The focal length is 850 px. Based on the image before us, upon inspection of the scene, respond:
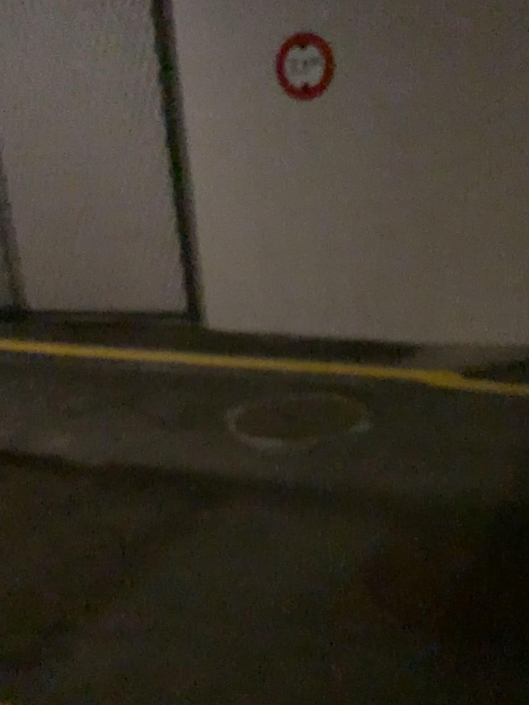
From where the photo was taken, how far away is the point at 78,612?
2760mm

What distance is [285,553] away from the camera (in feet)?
10.0

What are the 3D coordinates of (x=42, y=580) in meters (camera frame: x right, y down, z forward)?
(-0.78, 0.81, 2.98)

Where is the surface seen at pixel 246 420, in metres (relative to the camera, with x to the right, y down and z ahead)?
(-0.10, 0.36, 4.45)

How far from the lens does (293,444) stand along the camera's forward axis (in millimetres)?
4092

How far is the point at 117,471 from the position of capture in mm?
3918

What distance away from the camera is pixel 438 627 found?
2.53 m

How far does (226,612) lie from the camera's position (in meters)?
2.70

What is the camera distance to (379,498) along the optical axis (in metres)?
3.45

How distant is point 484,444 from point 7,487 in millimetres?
2199

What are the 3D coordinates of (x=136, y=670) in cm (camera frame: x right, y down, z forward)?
(-37, 92, 242)

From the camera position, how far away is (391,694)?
2.24 meters

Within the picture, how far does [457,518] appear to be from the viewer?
127 inches
